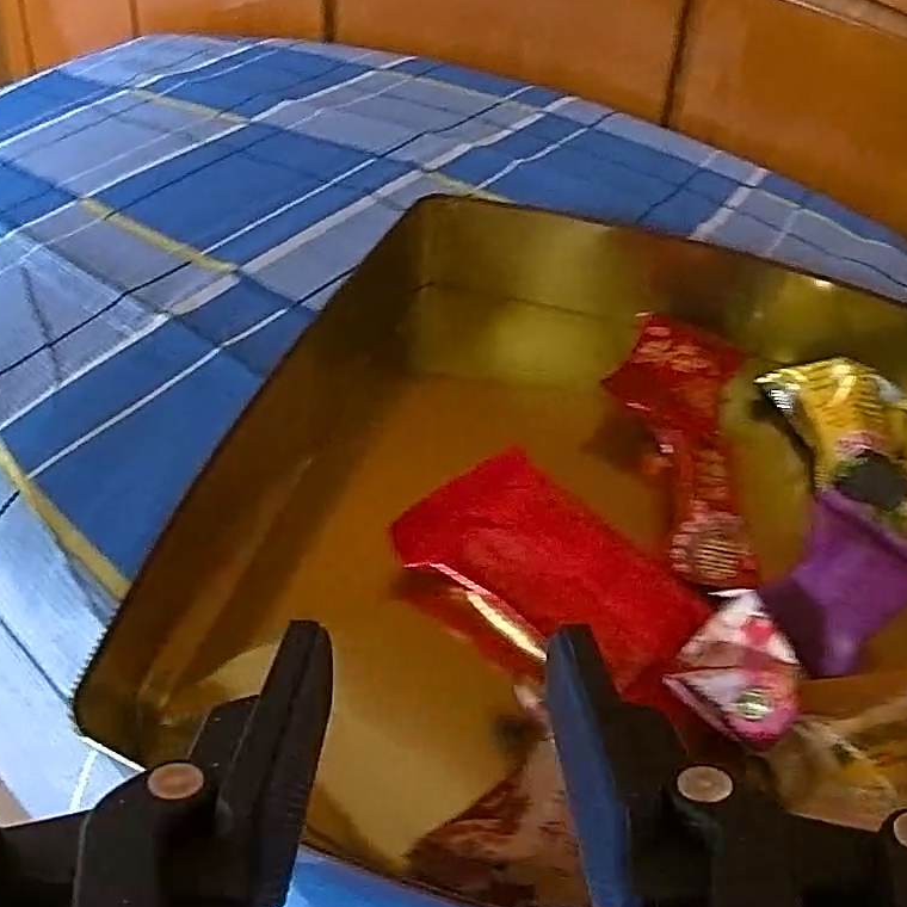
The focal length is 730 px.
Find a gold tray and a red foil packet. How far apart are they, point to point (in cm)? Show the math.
Gold tray: pixel (476, 329), depth ≈ 33.5 cm
Red foil packet: pixel (523, 550), depth ≈ 22.1 cm
Gap in the image plane ≈ 8.6 cm
Depth gap = 33.5 − 22.1 = 11.4 cm
Straight-line distance = √(gap in the image plane² + depth gap²) = √(8.6² + 11.4²) = 14.3 cm
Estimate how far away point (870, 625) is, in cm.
19.8
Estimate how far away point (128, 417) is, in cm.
28.5
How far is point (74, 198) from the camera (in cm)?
42.7
